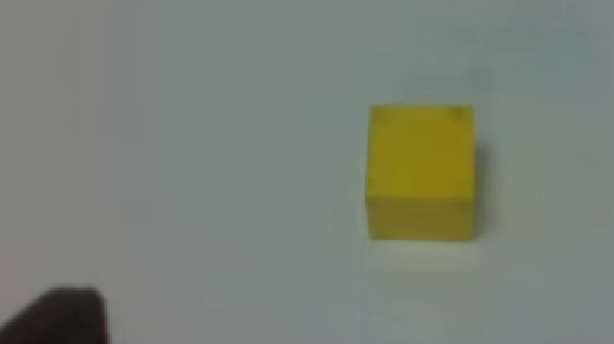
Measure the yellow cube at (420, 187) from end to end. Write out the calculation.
Real size: about 5.2 cm
Opposite edges: (420, 105), (420, 239)
Apparent size = 239 - 105 = 134 px
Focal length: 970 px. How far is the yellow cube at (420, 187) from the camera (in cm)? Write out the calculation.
Distance from the camera = focal length * real size / apparent size = 970 * 5.2 / 134 = 37.6 cm
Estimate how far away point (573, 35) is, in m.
0.439
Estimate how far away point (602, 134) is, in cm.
40.8
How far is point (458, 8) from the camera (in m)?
0.449
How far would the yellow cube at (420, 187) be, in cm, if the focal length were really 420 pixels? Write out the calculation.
Distance from the camera = focal length * real size / apparent size = 420 * 5.2 / 134 = 16.3 cm
